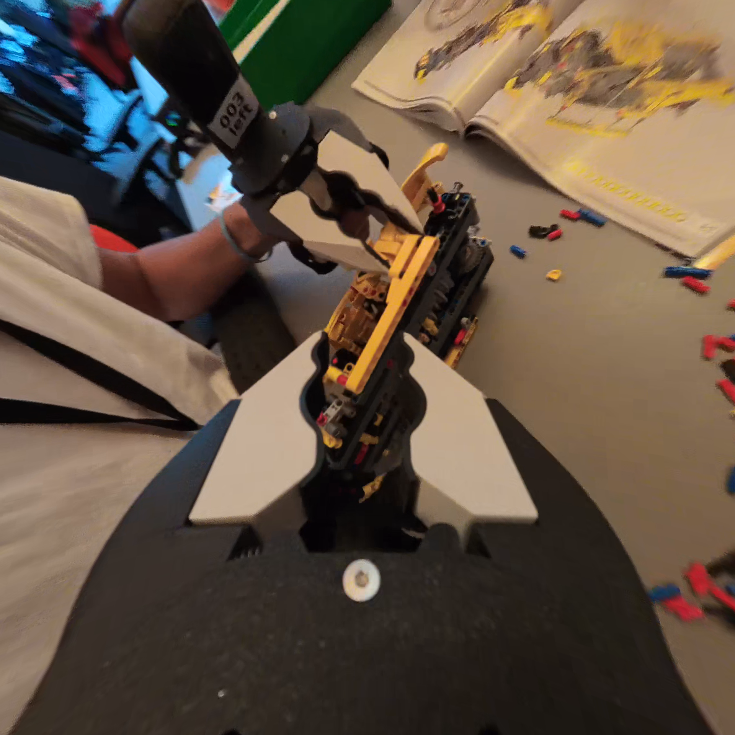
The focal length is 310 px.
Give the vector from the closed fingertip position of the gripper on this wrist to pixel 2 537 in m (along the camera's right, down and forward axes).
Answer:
(-0.191, 0.104, 0.010)

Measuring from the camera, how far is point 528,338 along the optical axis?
25.4cm

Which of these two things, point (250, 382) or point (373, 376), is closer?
point (373, 376)

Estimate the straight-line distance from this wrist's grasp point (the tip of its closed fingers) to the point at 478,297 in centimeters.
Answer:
17.5

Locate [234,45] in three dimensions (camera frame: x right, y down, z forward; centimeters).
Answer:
(-24.9, -60.3, 57.7)

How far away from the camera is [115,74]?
2190 mm

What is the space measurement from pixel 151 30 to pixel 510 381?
11.93 inches

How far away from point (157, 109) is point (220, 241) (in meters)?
0.667

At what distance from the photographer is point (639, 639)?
47 mm

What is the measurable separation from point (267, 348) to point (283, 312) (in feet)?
0.201

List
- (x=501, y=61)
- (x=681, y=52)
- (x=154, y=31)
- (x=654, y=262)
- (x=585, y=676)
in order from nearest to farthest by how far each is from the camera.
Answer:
(x=585, y=676) → (x=154, y=31) → (x=654, y=262) → (x=681, y=52) → (x=501, y=61)

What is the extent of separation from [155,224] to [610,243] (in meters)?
1.236

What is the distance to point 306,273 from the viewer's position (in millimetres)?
408

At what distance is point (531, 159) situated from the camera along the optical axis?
279 millimetres

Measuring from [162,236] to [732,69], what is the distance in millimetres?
1286

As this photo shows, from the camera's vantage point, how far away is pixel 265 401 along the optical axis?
0.304 feet

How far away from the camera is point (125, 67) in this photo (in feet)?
7.136

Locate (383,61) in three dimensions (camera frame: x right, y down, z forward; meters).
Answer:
(0.023, -0.447, 0.450)

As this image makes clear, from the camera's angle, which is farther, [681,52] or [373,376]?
[681,52]

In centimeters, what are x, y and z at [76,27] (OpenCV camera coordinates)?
(-193.2, -225.8, 205.0)

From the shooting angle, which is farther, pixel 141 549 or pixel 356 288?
pixel 356 288

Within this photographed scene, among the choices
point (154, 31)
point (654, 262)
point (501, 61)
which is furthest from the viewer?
point (501, 61)

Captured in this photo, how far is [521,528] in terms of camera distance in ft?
0.199

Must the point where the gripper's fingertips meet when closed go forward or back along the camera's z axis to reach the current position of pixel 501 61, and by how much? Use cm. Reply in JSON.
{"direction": "forward", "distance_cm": 15.6}

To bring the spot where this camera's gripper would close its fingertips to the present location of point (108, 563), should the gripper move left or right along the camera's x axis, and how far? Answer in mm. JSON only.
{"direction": "left", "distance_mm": 46}

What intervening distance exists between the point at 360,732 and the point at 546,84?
0.416 metres

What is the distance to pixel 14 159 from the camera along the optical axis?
885 mm
